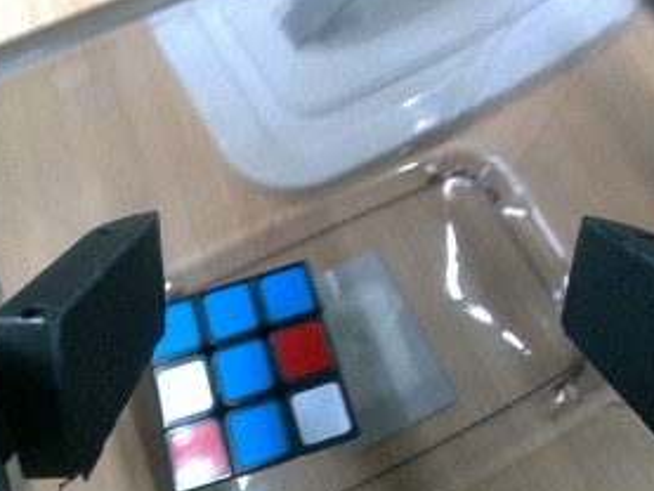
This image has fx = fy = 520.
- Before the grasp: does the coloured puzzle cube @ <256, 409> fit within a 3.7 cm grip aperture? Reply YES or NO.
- NO
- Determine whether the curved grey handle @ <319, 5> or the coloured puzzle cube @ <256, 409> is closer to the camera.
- the coloured puzzle cube
